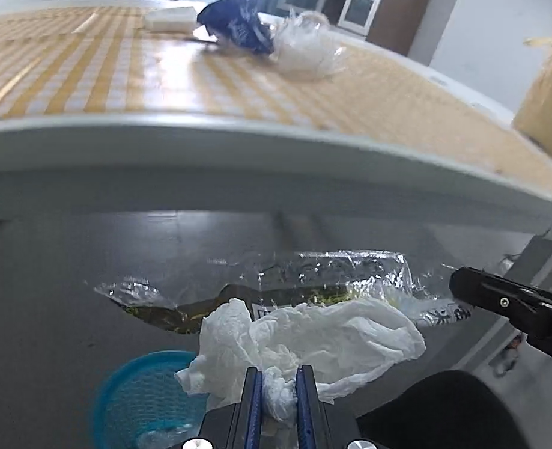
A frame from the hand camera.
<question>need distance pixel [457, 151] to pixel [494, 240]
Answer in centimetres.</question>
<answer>207.5 centimeters.</answer>
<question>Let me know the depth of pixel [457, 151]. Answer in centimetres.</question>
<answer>28.8 centimeters.</answer>
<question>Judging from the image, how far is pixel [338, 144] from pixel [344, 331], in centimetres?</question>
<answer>11.3 centimeters.</answer>
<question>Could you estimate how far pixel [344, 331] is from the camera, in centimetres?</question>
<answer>14.0 centimeters.</answer>
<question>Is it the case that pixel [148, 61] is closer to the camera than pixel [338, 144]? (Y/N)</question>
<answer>N.</answer>
